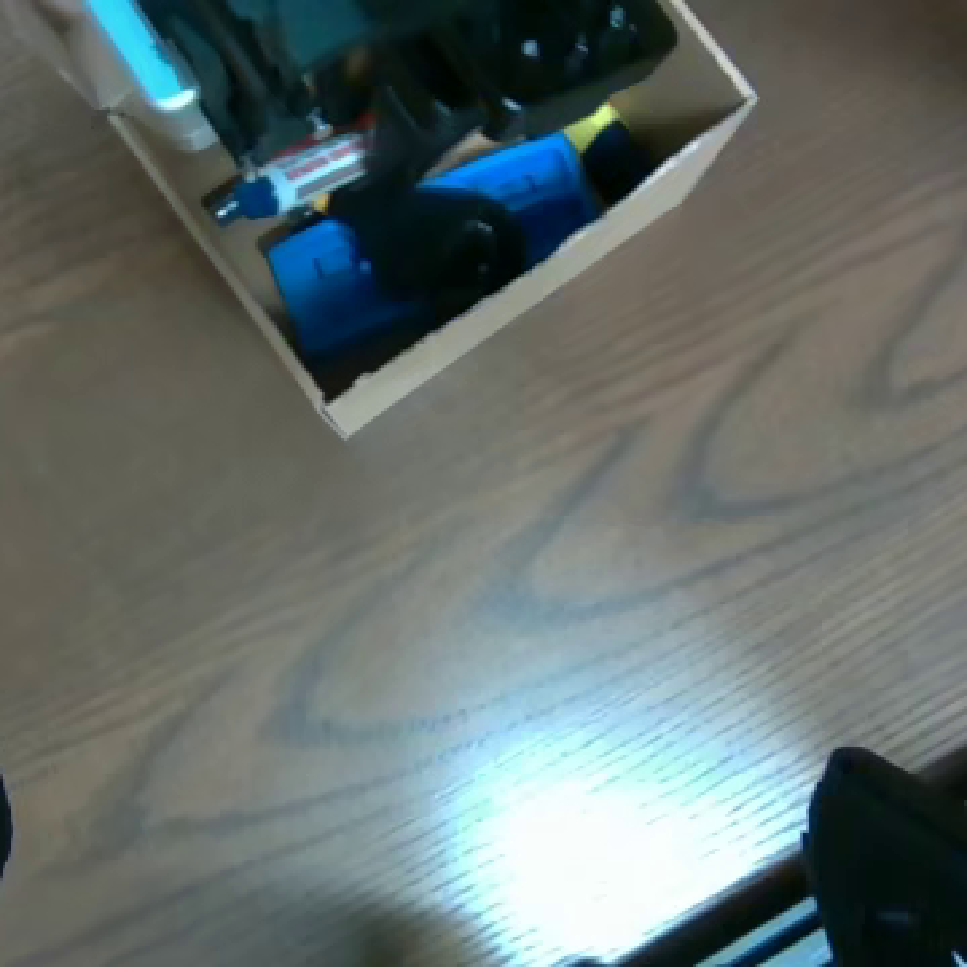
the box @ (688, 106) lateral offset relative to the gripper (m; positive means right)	0.113
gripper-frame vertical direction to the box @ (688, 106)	up
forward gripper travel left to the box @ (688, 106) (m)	0.296
